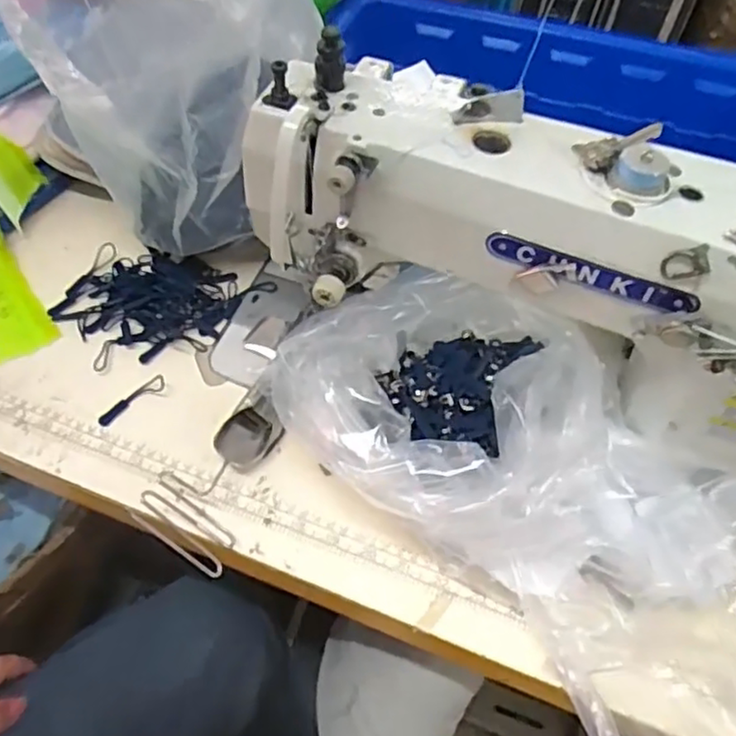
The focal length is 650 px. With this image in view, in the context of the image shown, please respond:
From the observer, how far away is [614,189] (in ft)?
1.171

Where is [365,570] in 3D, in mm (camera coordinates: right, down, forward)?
(-3, 133, 452)

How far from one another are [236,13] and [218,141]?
0.106 m

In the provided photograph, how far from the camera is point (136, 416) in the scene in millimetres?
496

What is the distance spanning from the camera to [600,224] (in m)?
0.357

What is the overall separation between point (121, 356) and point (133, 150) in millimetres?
169

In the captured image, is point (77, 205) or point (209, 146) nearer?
point (209, 146)

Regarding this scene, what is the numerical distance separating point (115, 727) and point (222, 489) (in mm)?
228

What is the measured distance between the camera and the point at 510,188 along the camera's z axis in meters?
0.355

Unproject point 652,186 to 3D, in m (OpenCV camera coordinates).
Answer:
(0.155, -0.100, 0.354)

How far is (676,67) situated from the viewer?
1.151 metres

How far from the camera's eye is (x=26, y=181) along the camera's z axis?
56.8cm

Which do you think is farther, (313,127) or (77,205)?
(77,205)

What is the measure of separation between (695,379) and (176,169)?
37.2cm

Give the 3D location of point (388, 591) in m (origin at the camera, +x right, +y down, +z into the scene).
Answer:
(0.013, 0.145, 0.445)

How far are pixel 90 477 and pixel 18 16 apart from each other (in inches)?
12.27

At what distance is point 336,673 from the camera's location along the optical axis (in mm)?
606

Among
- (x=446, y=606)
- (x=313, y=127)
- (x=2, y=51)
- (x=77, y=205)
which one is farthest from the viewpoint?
(x=77, y=205)

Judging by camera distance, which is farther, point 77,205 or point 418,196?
point 77,205

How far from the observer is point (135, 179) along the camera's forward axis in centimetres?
49.8

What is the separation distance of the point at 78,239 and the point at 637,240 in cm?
48.5

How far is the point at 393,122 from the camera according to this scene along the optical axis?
0.379 m

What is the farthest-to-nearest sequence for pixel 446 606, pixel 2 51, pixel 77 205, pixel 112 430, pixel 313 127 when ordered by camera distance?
1. pixel 77 205
2. pixel 2 51
3. pixel 112 430
4. pixel 446 606
5. pixel 313 127
